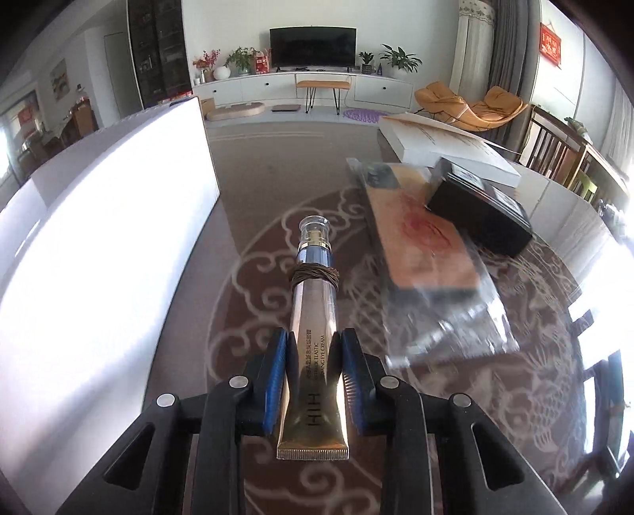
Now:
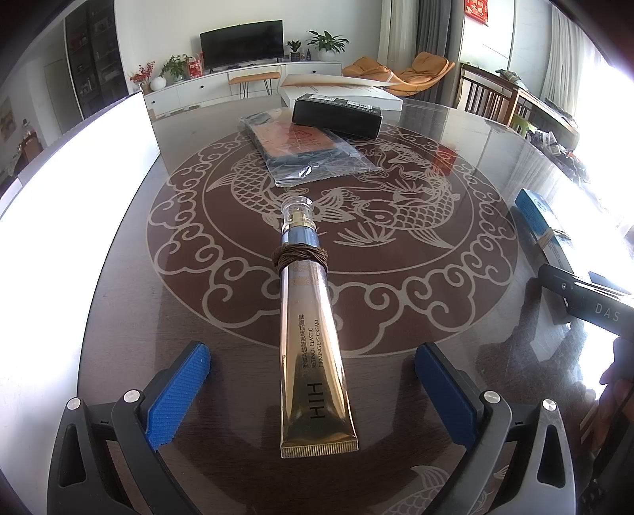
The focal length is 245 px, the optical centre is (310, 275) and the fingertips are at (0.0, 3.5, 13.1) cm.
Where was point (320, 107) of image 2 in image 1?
[474, 203]
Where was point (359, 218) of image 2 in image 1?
[501, 426]
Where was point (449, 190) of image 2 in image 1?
[570, 356]
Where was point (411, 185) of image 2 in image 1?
[547, 356]
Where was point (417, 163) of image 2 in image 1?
[550, 308]
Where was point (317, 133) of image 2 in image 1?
[455, 240]
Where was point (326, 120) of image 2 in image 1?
[472, 221]
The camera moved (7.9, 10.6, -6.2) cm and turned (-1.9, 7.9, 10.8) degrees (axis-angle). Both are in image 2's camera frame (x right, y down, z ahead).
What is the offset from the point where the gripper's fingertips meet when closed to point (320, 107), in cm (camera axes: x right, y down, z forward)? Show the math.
Same point in image 1: (474, 203)
Lens distortion: too large to triangulate
Estimated depth ≈ 23.2 cm
Right of the camera ≈ 1.2 cm
Down from the camera ≈ -19.2 cm
Offset = (right, down, depth) − fingertips = (1.2, -19.2, 23.2) − (0.0, 3.5, 13.1) = (1.2, -22.7, 10.1) cm
Between the fingers? no
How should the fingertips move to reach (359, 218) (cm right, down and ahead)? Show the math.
Same point in image 1: (501, 426)
Lens distortion: too large to triangulate
Estimated depth ≈ 17.1 cm
Right of the camera = (x − centre x) × depth / focal length = (359 − 310) × 17.1 / 245 = 3.4 cm
Down from the camera = (y − centre y) × depth / focal length = (218 − 275) × 17.1 / 245 = -4.0 cm
Offset = (right, down, depth) − fingertips = (3.4, -4.0, 17.1) − (0.0, 3.5, 13.1) = (3.4, -7.5, 4.0) cm
Between the fingers? no
